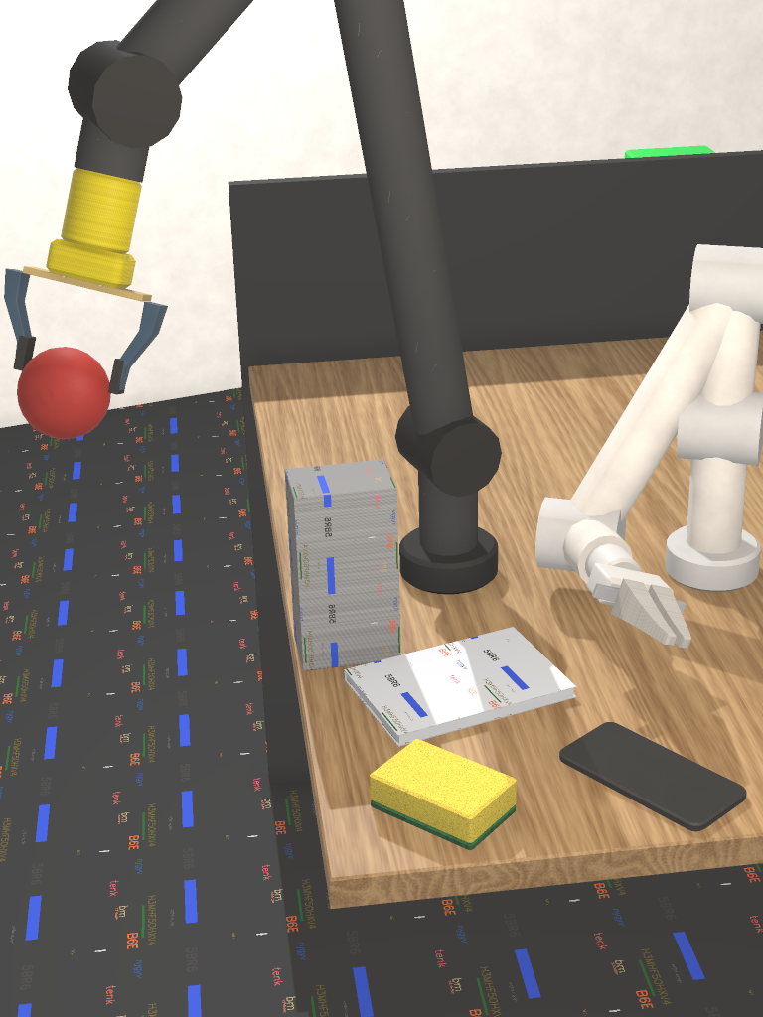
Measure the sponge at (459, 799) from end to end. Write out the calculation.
Real size ~ 10.8 cm
Edges: (381, 765), (504, 819)
Size in pixels = sqrt((504 - 381)**2 + (819 - 765)**2) = 134 px
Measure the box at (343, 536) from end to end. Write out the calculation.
Real size ~ 18.9 cm
Edges: (339, 464), (351, 664)
Size in pixels = sqrt((351 - 339)**2 + (664 - 464)**2) = 200 px
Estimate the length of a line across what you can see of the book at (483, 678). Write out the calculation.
Real size ~ 17.7 cm
Edges: (368, 708), (550, 662)
Size in pixels = sqrt((550 - 368)**2 + (708 - 662)**2) = 188 px
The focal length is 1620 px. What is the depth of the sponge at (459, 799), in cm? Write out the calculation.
Distance = focal length * real size / size in pixels = 1620 * 10.8 / 134 = 130.6 cm
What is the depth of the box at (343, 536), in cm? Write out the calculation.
Distance = focal length * real size / size in pixels = 1620 * 18.9 / 200 = 153.1 cm
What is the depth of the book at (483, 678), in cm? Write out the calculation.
Distance = focal length * real size / size in pixels = 1620 * 17.7 / 188 = 152.5 cm
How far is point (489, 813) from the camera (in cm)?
126.7
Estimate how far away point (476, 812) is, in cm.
125.2
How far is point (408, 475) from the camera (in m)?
1.894
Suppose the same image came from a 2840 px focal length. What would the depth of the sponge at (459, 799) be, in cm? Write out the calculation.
Distance = focal length * real size / size in pixels = 2840 * 10.8 / 134 = 228.9 cm
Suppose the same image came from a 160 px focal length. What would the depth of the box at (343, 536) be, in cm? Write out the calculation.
Distance = focal length * real size / size in pixels = 160 * 18.9 / 200 = 15.1 cm
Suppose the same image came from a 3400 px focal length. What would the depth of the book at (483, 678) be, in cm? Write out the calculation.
Distance = focal length * real size / size in pixels = 3400 * 17.7 / 188 = 320.1 cm
